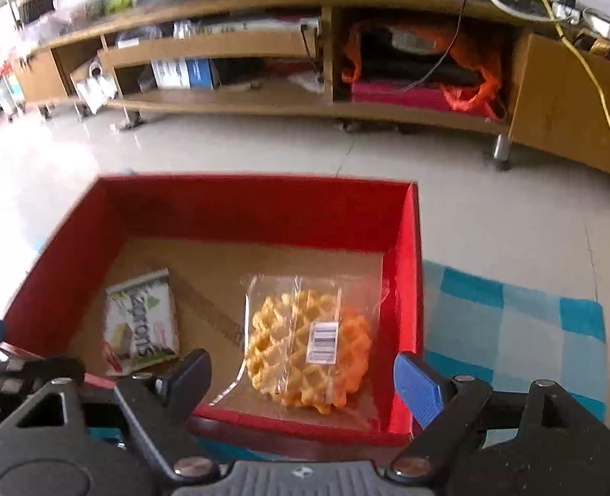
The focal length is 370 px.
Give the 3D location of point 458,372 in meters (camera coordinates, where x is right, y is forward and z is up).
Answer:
(0.104, 0.227, -0.083)

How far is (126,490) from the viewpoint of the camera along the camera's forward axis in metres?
0.044

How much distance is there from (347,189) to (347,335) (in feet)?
0.350

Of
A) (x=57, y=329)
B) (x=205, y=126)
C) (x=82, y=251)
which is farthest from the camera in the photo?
(x=205, y=126)

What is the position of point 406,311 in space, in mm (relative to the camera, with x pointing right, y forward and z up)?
(58, 205, -35)

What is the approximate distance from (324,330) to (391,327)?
0.049m

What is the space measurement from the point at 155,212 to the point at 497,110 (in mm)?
713

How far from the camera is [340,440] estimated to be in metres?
0.145

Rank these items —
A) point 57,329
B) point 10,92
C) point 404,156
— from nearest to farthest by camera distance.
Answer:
point 57,329 → point 404,156 → point 10,92

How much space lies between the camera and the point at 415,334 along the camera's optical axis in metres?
0.175

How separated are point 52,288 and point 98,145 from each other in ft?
3.361

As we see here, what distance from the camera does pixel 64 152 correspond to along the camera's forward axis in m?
1.105

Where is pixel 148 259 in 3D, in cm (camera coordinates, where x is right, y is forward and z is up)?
(-14.3, 32.0, -0.9)

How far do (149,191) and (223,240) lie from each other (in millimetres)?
79

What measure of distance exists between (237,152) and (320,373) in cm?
78.6

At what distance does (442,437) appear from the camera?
6.3 centimetres

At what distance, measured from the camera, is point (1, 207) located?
957 mm

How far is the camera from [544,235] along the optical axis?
64.2 centimetres

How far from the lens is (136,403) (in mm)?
75

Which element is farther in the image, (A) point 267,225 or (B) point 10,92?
(B) point 10,92

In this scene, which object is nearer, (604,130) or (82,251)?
(82,251)

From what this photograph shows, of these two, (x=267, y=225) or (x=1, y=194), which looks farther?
(x=1, y=194)

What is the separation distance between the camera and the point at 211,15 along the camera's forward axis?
29.74 inches
